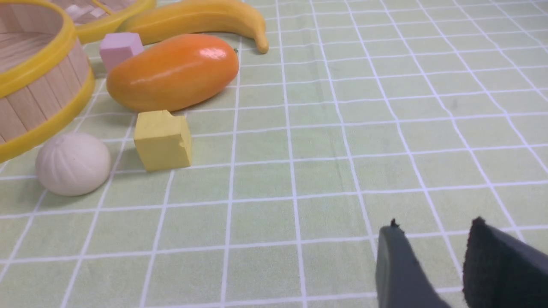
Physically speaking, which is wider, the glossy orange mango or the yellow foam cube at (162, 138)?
The glossy orange mango
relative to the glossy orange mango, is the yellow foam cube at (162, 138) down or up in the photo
Down
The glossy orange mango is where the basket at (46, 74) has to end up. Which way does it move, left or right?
Right
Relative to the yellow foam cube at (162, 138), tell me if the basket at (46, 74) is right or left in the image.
Left
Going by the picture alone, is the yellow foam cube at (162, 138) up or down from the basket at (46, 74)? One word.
Down
